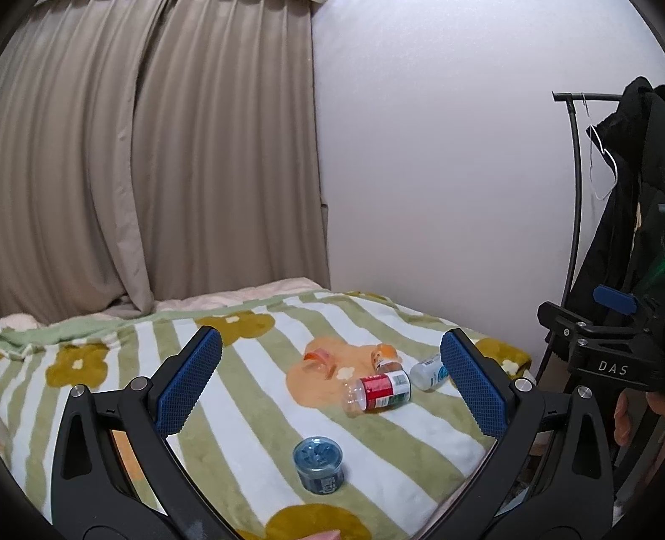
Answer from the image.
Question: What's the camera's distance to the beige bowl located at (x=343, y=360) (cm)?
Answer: I can't answer that: there isn't a beige bowl in the photo.

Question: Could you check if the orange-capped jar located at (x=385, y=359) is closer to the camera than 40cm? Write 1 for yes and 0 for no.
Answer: 0

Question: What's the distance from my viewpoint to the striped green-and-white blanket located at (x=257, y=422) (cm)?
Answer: About 44cm.

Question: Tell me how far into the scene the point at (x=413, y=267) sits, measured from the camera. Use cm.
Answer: 94cm from the camera.

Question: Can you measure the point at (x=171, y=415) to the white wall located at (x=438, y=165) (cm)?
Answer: The distance is about 92cm.

